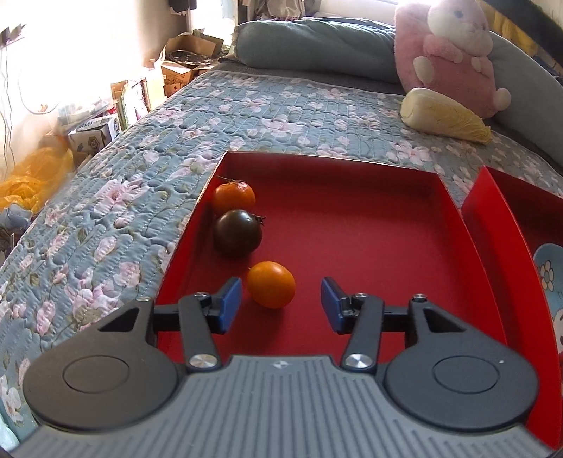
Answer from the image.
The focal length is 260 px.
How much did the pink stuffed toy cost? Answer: The photo can't show what the toy cost, so I can't tell.
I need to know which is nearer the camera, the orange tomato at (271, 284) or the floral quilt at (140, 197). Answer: orange tomato
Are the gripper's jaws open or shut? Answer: Open
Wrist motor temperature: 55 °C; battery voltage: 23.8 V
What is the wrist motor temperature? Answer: 55 °C
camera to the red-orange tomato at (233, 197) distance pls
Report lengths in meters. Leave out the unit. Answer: 0.218
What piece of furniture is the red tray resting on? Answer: Bed
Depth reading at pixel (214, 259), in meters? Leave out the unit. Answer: 0.207
